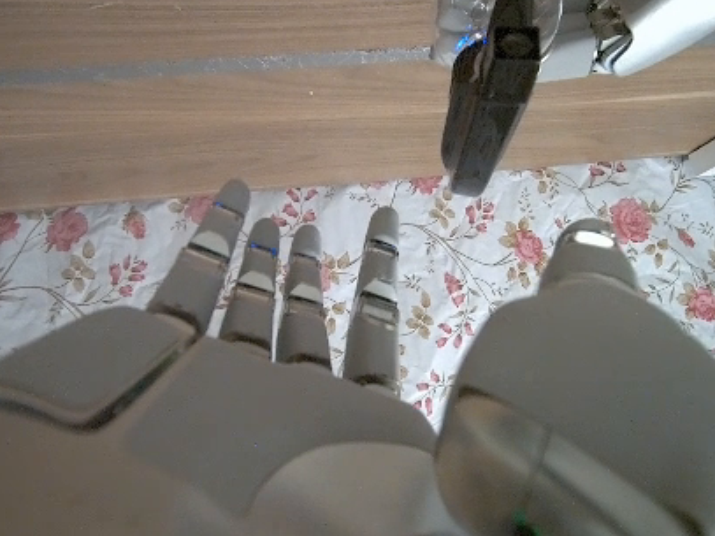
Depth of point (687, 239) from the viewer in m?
0.732 m
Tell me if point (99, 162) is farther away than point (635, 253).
No
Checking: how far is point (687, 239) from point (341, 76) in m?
0.709 m
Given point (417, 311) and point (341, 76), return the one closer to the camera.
Point (341, 76)
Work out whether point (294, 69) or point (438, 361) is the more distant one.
Point (438, 361)
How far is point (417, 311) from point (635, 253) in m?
0.410 m
